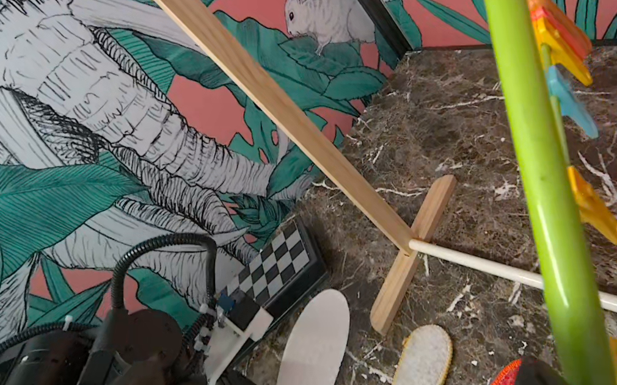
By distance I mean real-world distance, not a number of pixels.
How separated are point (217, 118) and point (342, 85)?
28.3cm

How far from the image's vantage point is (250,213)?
2.818 ft

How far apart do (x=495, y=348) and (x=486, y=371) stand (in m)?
0.02

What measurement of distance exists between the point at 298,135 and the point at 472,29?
487 millimetres

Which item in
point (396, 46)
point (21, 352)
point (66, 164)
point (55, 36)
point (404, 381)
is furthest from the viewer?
point (396, 46)

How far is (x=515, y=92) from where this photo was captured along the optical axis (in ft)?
0.32

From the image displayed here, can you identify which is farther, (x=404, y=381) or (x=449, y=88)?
(x=449, y=88)

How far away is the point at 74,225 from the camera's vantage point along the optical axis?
2.347ft

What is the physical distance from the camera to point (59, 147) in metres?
0.68

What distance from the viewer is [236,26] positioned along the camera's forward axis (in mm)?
750

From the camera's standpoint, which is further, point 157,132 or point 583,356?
point 157,132

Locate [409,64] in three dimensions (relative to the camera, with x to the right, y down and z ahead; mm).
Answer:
(215, -253, 833)

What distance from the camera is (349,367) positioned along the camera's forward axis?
540 mm

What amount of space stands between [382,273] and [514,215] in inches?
7.44

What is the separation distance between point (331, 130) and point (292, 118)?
47.9 centimetres

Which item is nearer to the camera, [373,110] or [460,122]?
[460,122]

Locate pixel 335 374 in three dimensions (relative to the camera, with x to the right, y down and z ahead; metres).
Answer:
(0.037, 0.213, 0.547)

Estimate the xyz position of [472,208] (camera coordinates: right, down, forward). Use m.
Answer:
(0.218, 0.019, 0.534)

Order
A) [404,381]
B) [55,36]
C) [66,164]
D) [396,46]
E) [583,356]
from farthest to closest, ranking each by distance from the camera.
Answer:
[396,46], [66,164], [55,36], [404,381], [583,356]

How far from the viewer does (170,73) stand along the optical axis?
718mm

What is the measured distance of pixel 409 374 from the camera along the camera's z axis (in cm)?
46.3

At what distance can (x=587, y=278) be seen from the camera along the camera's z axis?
0.289 ft

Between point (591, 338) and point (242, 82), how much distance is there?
358 mm
